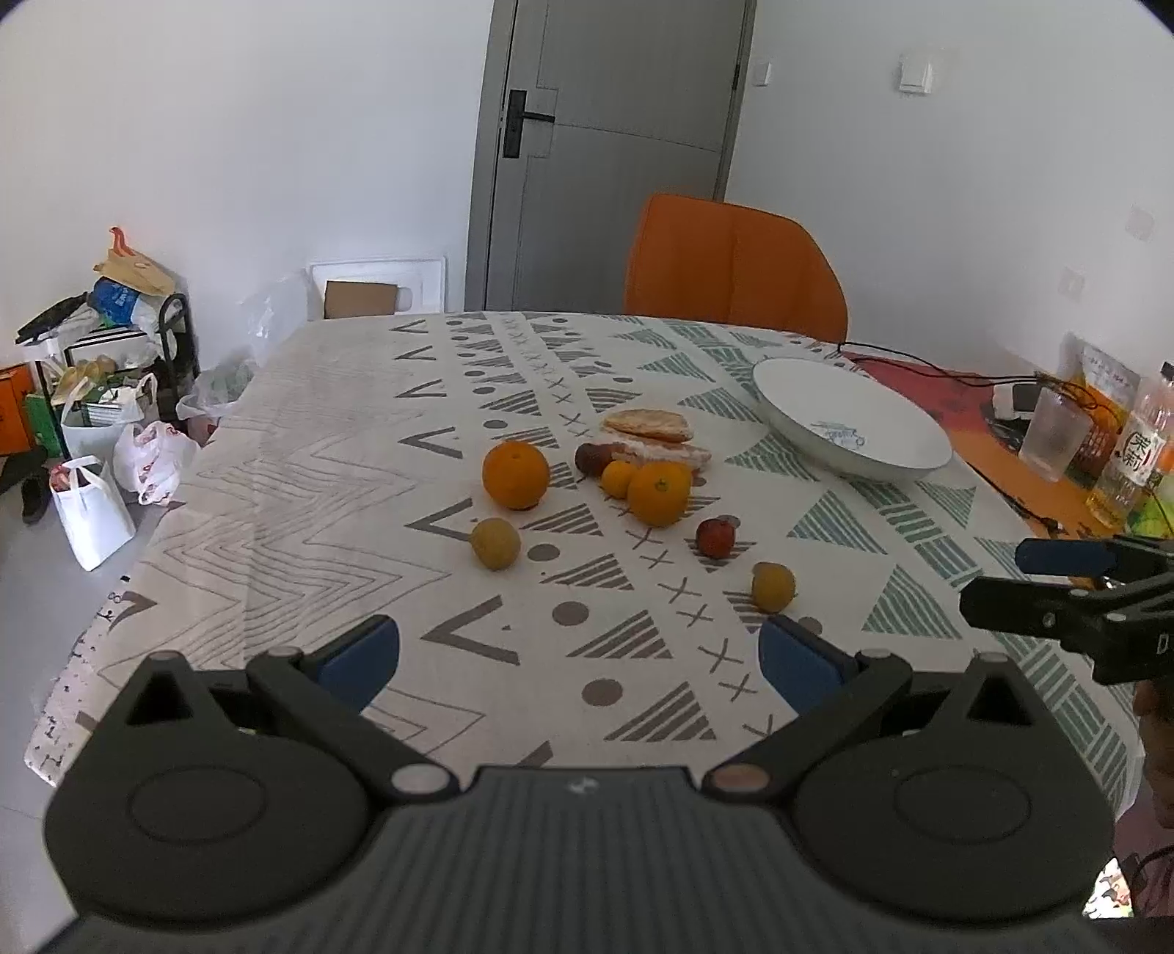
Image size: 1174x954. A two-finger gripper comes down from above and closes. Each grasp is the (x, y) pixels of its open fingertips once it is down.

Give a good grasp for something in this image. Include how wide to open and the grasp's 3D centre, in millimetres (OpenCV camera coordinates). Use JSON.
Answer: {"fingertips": [[451, 481], [577, 490]], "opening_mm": 79, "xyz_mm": [-43, -4, 337]}

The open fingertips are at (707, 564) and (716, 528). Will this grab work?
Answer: Yes

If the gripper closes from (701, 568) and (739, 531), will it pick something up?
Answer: Yes

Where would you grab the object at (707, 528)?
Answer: [[661, 546], [762, 545]]

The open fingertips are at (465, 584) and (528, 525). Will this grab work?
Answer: Yes

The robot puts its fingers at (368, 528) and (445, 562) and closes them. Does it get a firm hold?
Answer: No

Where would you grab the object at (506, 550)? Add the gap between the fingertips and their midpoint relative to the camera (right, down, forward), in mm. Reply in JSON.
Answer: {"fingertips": [[451, 548], [539, 552]], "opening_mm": 48, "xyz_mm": [-48, 31, 294]}

